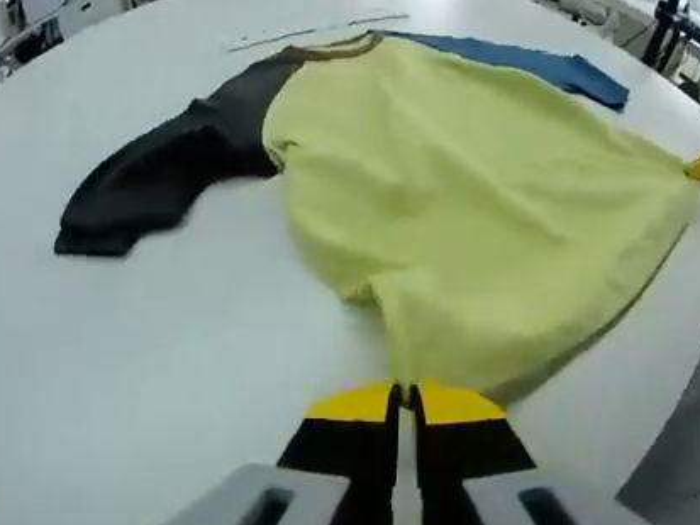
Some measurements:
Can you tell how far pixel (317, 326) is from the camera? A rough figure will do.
187 millimetres
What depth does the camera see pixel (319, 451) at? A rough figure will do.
79 millimetres
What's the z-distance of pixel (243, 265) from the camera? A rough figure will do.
208 millimetres
